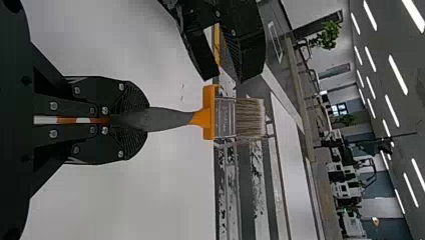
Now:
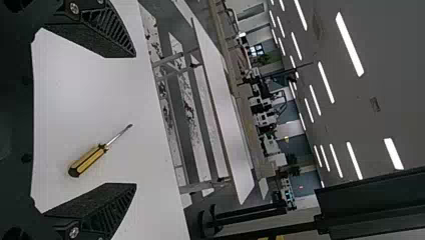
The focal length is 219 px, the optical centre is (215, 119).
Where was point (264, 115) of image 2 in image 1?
[344, 185]
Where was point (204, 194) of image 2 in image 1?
out of view
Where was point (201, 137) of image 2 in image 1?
[266, 206]
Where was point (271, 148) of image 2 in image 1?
[352, 229]
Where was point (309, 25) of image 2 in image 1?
[410, 90]
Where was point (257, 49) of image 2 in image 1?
[339, 108]
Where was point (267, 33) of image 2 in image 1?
[353, 93]
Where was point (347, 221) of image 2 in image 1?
out of view
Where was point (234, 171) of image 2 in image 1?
out of view
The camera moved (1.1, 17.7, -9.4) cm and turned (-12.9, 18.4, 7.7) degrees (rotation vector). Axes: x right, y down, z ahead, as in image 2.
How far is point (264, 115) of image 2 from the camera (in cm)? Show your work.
Match in image 1: (344, 185)
Lens distortion: small
Corrected for the turn = (344, 185) rotated by (12.9, -18.4, -7.7) degrees = (263, 118)
Disparity in y = 118 - 115 = 3 px, too small to triangulate
Depth by eye ≈ 945.8 cm
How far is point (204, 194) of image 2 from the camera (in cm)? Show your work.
Match in image 1: out of view, so can't triangulate
Depth by eye ≈ 265.3 cm
